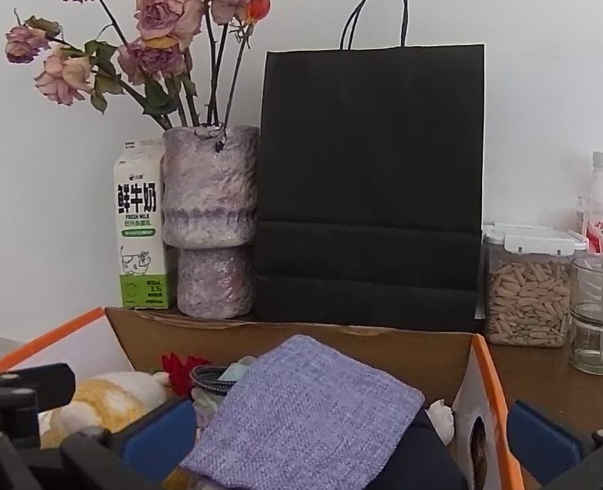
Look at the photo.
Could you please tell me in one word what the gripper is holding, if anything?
Nothing

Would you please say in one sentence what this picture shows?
An open box of assorted items, including a folded purple cloth, sits in front of a black paper bag, a vase of flowers, a milk carton and a clear container.

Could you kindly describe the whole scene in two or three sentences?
In the foreground, an open cardboard box with orange edges holds a purple woven cloth, something red, a yellow and white plush-looking item and other things, with dark gripper parts at either side. Behind it, a carton of fresh milk, a mottled vase of pinkish flowers, a large black paper bag and a clear container of tan pieces stand on a brown surface. The wall at the back is plain and pale.

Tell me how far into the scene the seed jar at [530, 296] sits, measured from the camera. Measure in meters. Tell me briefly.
Estimated at 0.479 m.

